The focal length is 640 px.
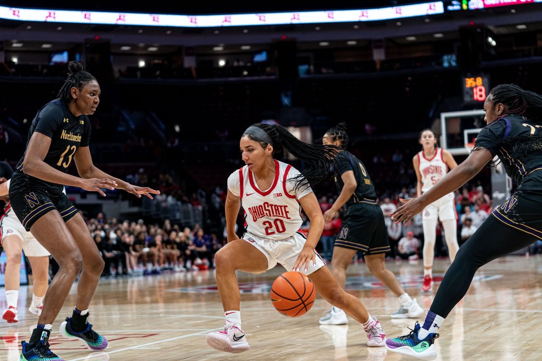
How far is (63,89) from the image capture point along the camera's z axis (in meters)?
5.30

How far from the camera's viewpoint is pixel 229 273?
4.82 m

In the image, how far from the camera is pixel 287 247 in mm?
5059

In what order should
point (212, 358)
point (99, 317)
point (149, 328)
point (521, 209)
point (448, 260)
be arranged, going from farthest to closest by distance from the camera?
point (448, 260) > point (99, 317) > point (149, 328) > point (212, 358) > point (521, 209)

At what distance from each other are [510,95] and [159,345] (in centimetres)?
352

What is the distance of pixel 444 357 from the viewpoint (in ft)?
14.9

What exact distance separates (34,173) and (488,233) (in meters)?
3.31

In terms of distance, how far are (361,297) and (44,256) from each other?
14.3ft

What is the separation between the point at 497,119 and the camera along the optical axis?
4309mm

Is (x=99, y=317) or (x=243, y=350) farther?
(x=99, y=317)

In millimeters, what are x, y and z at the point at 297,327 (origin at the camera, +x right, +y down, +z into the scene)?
(271, 1497, 6461)

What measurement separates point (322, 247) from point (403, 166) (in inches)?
460

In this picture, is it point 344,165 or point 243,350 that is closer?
point 243,350

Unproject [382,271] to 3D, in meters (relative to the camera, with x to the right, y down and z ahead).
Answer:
(1.24, 1.01, 7.05)

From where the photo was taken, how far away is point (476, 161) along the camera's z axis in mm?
3994

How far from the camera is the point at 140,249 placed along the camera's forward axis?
59.4 ft

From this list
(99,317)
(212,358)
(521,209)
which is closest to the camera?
(521,209)

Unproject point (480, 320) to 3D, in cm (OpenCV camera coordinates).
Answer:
(210, 140, 636)

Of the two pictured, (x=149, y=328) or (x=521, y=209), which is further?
(x=149, y=328)

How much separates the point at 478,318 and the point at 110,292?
7.38 m

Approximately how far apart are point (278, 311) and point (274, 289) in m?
0.17

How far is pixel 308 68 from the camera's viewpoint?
117 feet

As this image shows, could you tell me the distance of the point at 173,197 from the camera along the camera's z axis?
2619 centimetres
